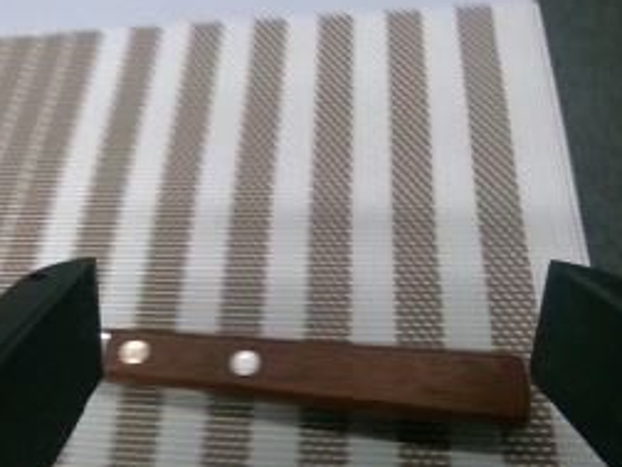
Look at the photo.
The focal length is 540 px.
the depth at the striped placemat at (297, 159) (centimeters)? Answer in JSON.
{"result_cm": 16.1}
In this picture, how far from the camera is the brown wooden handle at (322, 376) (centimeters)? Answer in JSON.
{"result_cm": 11.0}
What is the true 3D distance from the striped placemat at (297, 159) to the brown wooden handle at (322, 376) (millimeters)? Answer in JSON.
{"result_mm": 73}
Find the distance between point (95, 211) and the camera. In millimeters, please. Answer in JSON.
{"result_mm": 155}
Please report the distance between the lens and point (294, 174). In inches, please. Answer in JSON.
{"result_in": 6.2}
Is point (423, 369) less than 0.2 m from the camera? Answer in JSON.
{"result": true}
